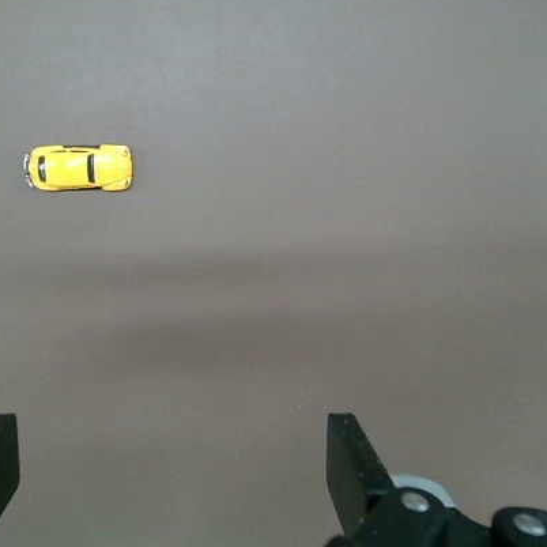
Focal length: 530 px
* **the yellow beetle car seen at column 53, row 166 left-right relation to gripper:** left
* **the yellow beetle car seen at column 53, row 166 offset from the jaw tips along pointing direction:** 37.4 centimeters
* **required vertical TCP shift to the yellow beetle car seen at column 53, row 166, wrist frame:** up by 9.0 centimeters
